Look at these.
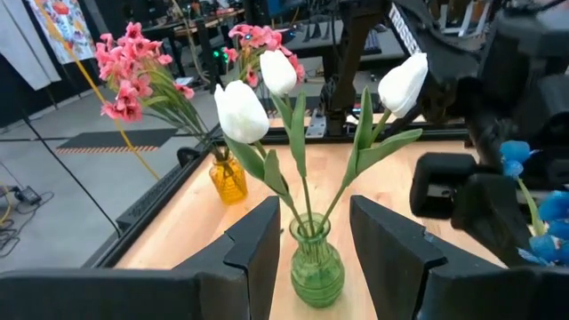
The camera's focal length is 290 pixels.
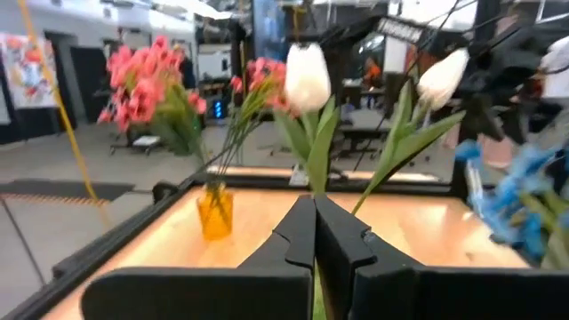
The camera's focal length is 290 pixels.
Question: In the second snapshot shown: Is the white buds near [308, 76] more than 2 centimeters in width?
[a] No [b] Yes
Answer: b

